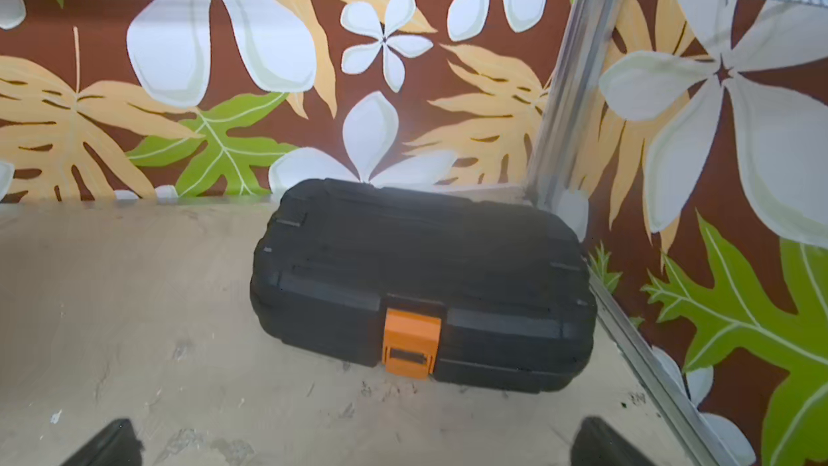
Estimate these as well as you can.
**3.3 in wide hole, the orange latch pass or not
A) Yes B) No**
A) Yes

**Please give distance of the orange latch at (412, 332) from the black case at (359, 249).
A) 0.8 in B) 2.8 in C) 1.5 in**
B) 2.8 in

